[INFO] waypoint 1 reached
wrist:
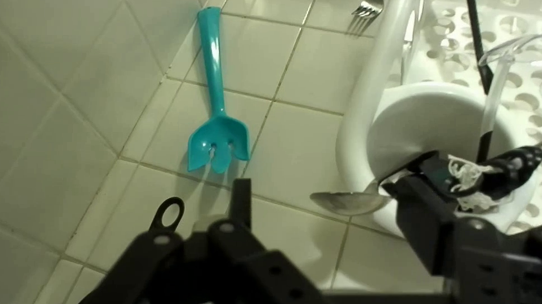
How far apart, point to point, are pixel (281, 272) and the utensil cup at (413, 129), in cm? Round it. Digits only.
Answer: 26
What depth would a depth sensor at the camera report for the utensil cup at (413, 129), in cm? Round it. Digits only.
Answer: 33
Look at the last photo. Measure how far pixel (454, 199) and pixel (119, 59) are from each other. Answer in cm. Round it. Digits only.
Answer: 32
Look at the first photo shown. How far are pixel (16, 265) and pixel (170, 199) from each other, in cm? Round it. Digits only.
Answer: 14
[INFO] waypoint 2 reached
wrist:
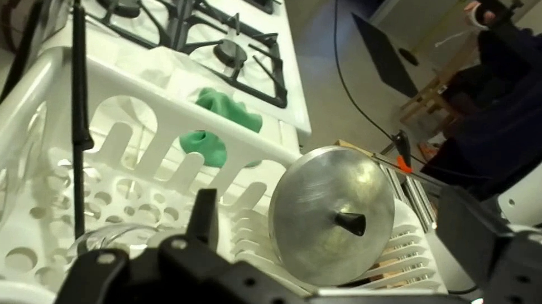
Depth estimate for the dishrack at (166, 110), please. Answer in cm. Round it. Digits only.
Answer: 39
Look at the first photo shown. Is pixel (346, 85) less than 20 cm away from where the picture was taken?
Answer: No
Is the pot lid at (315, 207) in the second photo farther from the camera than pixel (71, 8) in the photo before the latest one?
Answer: Yes
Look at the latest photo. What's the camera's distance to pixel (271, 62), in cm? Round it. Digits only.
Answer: 89
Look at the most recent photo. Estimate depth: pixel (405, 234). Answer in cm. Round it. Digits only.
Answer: 51
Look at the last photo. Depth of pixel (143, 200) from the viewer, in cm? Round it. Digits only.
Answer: 43
